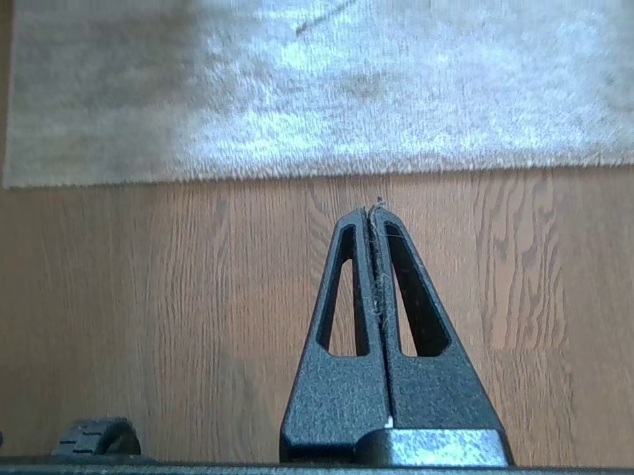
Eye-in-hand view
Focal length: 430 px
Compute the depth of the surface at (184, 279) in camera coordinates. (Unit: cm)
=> 64.3
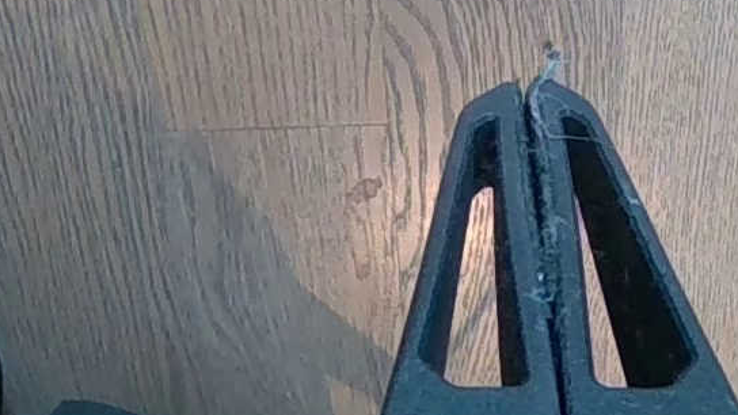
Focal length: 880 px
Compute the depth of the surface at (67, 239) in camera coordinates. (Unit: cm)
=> 53.1
